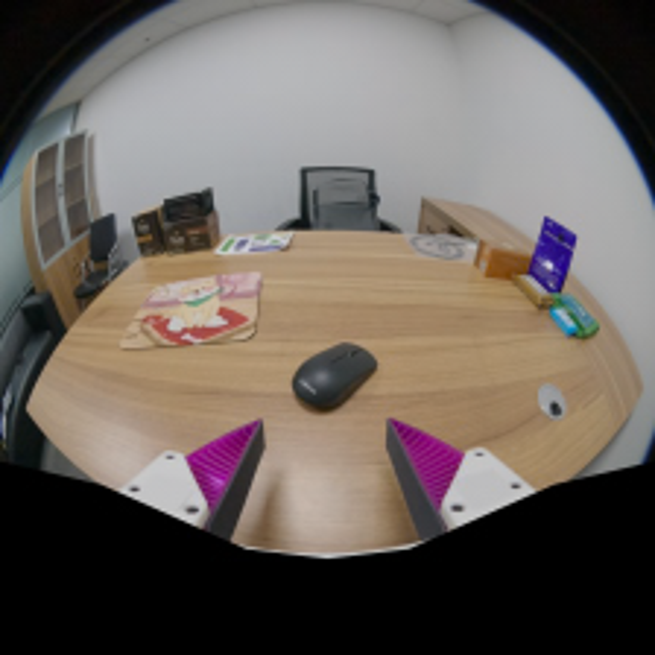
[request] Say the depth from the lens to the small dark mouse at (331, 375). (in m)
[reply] approx. 0.270 m
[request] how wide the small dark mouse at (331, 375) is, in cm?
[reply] approx. 5.9 cm
